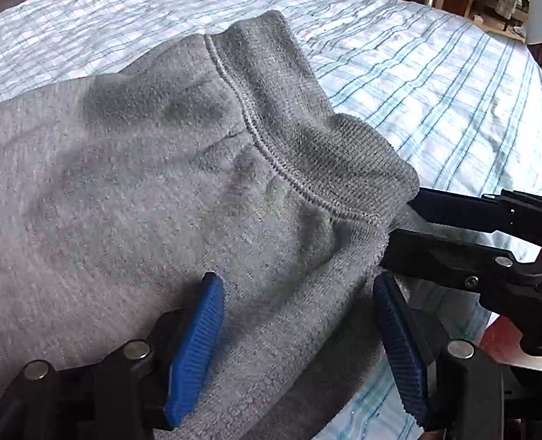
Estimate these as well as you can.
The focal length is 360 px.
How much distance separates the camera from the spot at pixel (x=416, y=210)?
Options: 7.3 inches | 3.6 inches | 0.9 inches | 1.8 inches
7.3 inches
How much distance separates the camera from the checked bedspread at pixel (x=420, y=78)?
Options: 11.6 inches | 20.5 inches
11.6 inches
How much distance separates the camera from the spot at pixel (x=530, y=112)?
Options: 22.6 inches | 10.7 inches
10.7 inches
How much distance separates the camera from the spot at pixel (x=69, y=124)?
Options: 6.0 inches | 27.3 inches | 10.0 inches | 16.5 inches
6.0 inches
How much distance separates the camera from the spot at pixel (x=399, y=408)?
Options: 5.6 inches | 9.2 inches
5.6 inches
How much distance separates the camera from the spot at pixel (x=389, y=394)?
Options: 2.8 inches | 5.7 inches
5.7 inches
